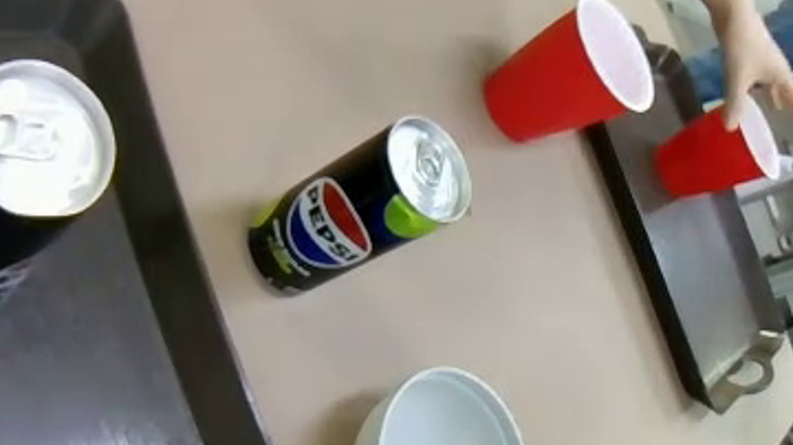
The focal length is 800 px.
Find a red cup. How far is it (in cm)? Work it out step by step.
Location: (582, 73)
Opposite edges: (551, 24), (579, 126)
Span in the image = sqrt((579 - 551)^2 + (126 - 24)^2) = 106 px
True span ≈ 8.2 cm
Depth = focal length * true span / span in the image = 800 * 8.2 / 106 = 61.9 cm
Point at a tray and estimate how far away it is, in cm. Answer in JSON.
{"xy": [694, 252], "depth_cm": 86.2}
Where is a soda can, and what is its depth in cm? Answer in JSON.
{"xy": [29, 161], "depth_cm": 19.1}
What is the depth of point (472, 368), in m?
0.532
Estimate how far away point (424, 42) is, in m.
0.589
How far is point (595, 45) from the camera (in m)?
0.569
